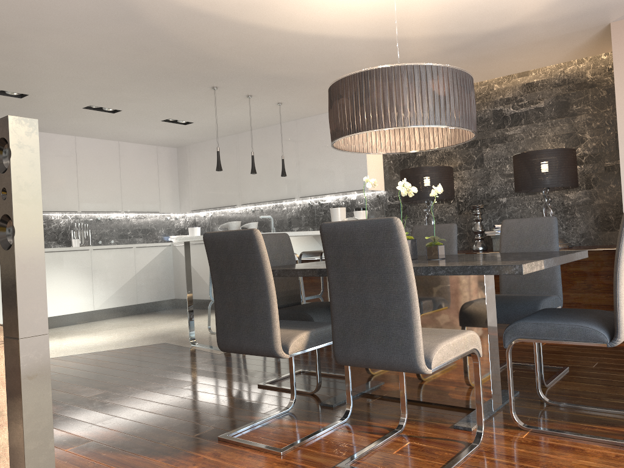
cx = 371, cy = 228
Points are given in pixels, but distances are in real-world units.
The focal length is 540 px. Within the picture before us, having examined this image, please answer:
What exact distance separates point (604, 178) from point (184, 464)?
14.9 ft

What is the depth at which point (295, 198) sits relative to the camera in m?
7.10

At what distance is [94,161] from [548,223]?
645cm

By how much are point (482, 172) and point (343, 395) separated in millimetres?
3611

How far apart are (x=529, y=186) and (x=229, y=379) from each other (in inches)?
125

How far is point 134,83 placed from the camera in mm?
5135

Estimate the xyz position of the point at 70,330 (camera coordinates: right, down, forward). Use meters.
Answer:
(-3.57, 1.21, 6.38)

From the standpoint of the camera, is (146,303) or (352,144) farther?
(146,303)

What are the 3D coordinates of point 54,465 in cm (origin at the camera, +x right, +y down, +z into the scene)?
(-85, 63, 143)

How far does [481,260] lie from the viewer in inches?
97.9

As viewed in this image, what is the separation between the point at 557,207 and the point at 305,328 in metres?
3.79

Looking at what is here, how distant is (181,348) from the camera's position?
4808mm

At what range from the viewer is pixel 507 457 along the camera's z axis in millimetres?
2107

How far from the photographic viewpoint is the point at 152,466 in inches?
87.7

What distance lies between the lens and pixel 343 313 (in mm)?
2054

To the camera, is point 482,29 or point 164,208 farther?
point 164,208

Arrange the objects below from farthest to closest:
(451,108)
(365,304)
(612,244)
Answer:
1. (612,244)
2. (451,108)
3. (365,304)

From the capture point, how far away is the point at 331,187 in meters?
6.75

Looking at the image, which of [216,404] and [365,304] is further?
[216,404]

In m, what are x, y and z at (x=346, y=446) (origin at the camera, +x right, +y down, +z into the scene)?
(-0.11, 0.94, 2.32)

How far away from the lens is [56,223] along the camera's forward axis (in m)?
7.30

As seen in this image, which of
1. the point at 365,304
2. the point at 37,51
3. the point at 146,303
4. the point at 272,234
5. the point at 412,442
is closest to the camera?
the point at 365,304

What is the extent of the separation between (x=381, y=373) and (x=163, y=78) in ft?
11.9
